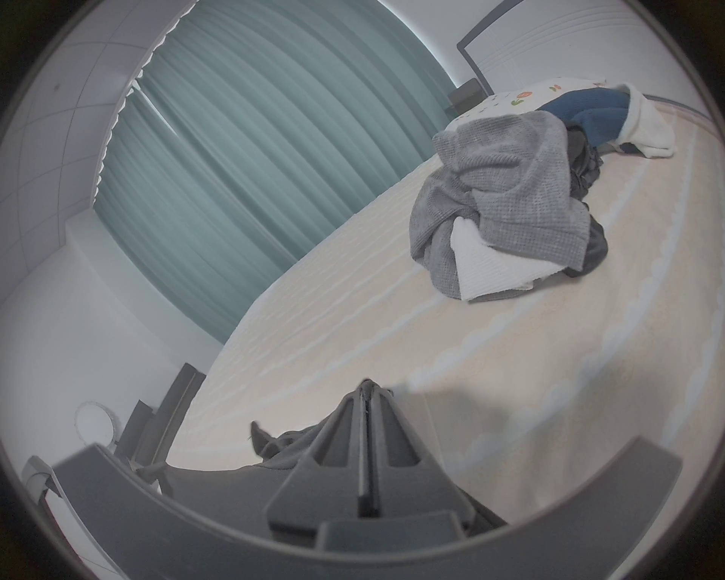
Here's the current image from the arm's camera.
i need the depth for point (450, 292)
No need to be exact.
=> About 19 cm.
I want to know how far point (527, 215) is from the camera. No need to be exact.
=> About 10 cm.
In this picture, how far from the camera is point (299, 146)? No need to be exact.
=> About 108 cm.
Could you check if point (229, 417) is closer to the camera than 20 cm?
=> No.
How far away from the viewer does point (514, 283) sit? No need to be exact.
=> About 13 cm.
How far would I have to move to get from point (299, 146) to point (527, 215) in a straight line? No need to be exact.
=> About 143 cm.
